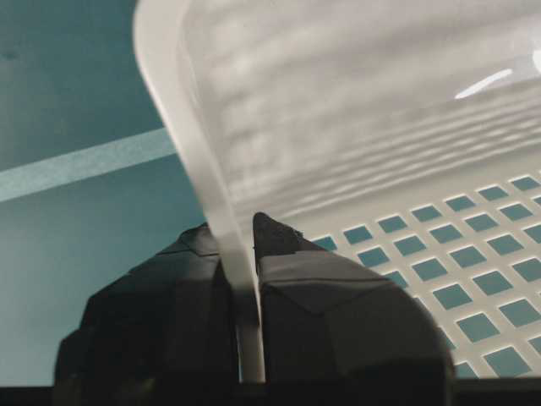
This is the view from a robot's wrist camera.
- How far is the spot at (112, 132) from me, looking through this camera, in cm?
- 21.5 cm
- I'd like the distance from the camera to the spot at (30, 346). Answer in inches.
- 10.0 in
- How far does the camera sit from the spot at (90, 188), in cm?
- 22.3 cm
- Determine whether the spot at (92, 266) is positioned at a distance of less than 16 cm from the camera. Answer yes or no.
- no
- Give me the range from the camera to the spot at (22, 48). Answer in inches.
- 7.4 in
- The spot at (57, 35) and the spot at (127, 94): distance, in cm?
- 3.3 cm
